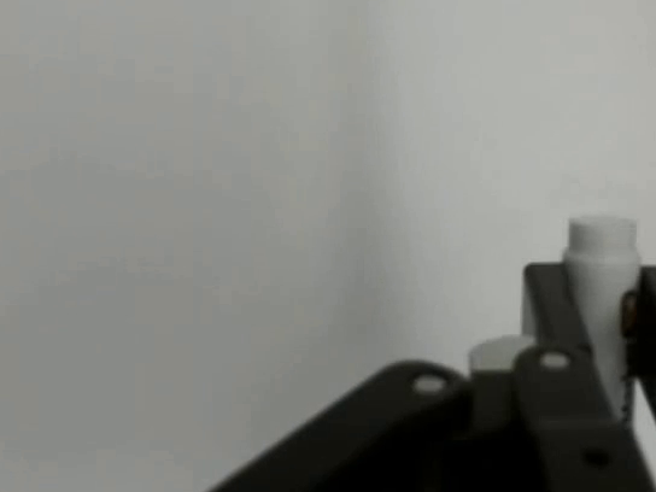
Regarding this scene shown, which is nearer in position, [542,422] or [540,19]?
[542,422]

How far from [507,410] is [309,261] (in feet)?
0.640

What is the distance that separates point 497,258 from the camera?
0.309 metres

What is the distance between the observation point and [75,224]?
32.1 centimetres

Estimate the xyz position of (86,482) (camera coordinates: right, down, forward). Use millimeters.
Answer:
(-82, 82, 322)

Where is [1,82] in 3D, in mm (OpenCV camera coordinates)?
(-111, -57, 323)

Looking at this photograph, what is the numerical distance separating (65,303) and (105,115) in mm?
67

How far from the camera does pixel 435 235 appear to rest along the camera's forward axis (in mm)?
311

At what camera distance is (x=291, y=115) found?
31.4 cm

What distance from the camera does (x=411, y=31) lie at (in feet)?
1.017

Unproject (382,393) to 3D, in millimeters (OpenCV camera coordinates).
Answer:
(8, 20, 120)

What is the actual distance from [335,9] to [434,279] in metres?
0.102

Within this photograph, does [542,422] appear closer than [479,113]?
Yes

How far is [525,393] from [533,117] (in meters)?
0.204

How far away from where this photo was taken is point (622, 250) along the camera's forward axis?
0.160 meters

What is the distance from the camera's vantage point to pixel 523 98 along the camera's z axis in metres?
0.307

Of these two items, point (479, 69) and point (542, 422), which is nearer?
point (542, 422)

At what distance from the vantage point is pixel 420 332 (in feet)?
1.023

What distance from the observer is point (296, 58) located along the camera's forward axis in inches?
12.35

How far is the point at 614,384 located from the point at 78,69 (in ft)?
0.754

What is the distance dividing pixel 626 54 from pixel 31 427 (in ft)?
0.805
